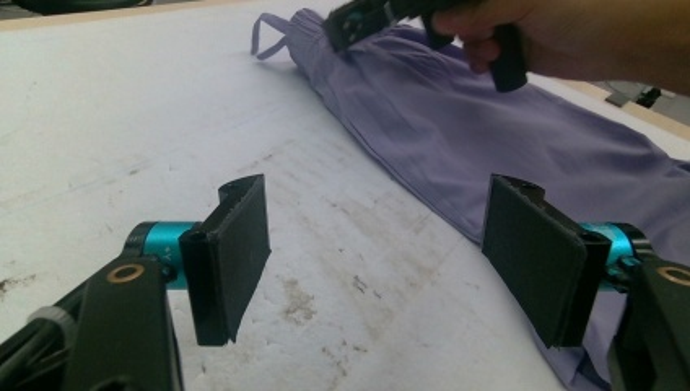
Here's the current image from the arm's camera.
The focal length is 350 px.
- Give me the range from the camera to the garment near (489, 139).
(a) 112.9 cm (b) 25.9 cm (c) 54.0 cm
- b
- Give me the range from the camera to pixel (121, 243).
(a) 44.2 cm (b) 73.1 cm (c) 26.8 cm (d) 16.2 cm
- d
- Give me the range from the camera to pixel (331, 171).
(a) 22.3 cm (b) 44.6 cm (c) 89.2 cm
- a
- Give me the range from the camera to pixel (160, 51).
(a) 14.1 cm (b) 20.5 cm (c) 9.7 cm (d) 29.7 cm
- d
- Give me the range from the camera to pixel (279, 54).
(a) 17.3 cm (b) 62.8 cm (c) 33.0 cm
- c
